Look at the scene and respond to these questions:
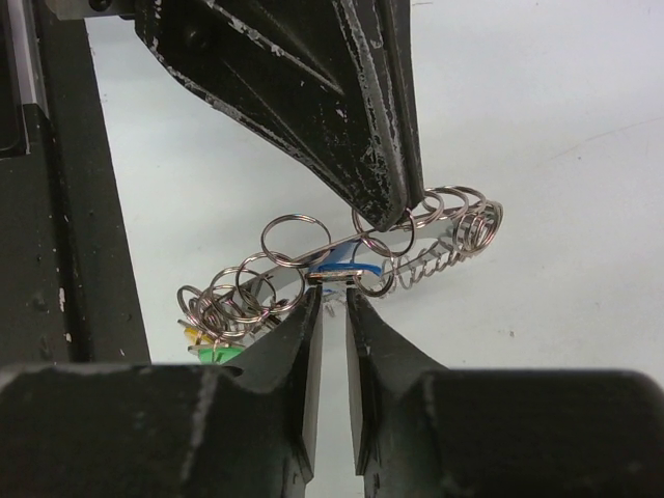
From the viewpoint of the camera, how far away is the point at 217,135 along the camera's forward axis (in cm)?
31.7

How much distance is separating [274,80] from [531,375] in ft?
0.318

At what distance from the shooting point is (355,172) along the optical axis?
10.7 cm

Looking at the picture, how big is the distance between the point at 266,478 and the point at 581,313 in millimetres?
341

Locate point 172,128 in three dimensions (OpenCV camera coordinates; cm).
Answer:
(-12.7, -9.6, 31.2)

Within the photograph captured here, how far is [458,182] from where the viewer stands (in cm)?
34.9

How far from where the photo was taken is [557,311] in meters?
0.325

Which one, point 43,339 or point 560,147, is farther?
point 560,147

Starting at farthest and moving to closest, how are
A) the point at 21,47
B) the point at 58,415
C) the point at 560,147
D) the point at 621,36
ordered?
1. the point at 621,36
2. the point at 560,147
3. the point at 21,47
4. the point at 58,415

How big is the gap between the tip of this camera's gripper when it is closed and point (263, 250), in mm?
126

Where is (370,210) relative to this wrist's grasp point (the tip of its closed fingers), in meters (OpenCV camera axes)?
(0.011, -0.028, -0.038)

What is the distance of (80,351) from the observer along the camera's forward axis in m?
0.247

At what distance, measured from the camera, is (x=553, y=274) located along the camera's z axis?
1.104 ft

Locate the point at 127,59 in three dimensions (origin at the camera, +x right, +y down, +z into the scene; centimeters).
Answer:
(-17.0, -15.5, 32.4)

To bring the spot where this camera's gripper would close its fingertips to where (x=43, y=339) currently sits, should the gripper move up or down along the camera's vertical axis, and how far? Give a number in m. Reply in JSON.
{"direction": "down", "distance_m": 0.036}

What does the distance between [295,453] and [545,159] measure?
0.387 meters

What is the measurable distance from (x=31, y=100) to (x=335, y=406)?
12.17 inches

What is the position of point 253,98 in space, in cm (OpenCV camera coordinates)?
(-2.3, -4.3, 11.3)

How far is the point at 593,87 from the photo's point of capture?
16.93 inches

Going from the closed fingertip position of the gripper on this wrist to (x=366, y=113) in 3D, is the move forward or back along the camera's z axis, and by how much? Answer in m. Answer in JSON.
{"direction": "back", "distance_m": 0.053}

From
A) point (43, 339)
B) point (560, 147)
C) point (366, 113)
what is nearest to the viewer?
point (366, 113)

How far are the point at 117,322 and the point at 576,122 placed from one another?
1.464 feet

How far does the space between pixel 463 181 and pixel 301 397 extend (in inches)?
12.07

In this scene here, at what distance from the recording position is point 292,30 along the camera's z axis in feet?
0.315

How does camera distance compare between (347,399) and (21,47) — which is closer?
(347,399)

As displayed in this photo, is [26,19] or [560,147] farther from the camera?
[560,147]

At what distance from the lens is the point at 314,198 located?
1.034 ft
